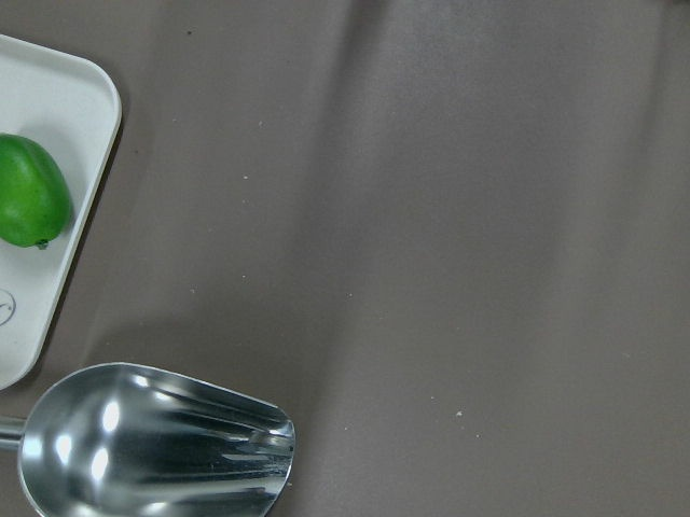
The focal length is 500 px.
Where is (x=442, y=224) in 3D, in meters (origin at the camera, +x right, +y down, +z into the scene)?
(0.062, -0.021, 0.319)

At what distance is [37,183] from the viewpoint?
0.285 meters

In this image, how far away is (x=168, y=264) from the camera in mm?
323

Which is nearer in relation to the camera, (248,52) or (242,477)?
(242,477)

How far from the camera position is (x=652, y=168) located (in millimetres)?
317

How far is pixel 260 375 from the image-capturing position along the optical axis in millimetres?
317

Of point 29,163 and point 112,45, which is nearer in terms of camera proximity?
point 29,163

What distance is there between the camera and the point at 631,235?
315mm

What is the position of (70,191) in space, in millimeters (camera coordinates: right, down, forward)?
(-180, -43, 325)

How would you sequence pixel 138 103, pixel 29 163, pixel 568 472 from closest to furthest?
1. pixel 29 163
2. pixel 568 472
3. pixel 138 103

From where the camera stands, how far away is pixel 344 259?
1.049 feet

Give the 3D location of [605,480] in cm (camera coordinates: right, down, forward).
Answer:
(16.0, 13.9, 30.7)

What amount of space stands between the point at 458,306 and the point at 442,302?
1.1 cm

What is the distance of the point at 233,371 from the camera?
317mm

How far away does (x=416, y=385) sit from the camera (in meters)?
0.314

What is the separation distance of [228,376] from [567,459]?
0.715 ft

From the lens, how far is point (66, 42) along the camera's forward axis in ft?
1.094

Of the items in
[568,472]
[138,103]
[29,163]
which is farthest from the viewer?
[138,103]

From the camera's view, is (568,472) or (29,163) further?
(568,472)

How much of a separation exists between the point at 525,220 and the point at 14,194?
30.4 cm

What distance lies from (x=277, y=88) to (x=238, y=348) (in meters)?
0.171

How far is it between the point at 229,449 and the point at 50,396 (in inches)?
4.16

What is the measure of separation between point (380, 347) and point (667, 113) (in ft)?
0.781
